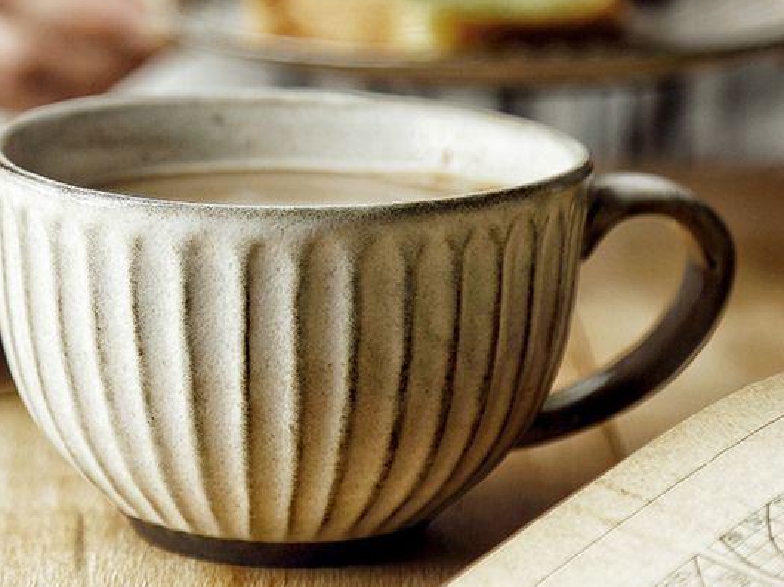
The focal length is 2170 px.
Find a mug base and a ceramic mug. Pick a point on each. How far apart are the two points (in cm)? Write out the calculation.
Mug base: pixel (284, 549), depth ≈ 38.8 cm
Ceramic mug: pixel (309, 309), depth ≈ 35.3 cm
Offset in the image plane ≈ 4.4 cm
Depth offset = 38.8 - 35.3 = 3.5 cm
Distance = sqrt(offset in the image plane^2 + depth offset^2) = sqrt(4.4^2 + 3.5^2) = 5.6 cm
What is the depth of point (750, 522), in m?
0.348
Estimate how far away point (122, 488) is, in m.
0.378
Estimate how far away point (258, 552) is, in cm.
38.9
